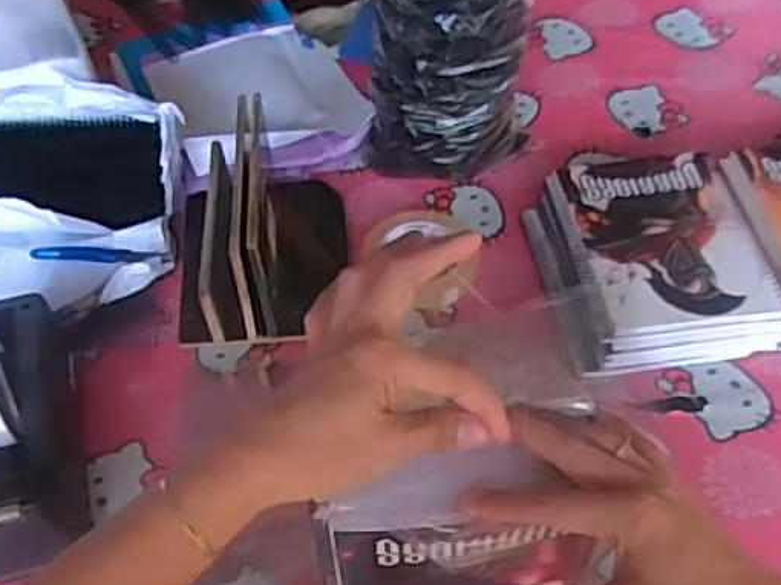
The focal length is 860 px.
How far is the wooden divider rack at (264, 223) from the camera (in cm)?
76.0
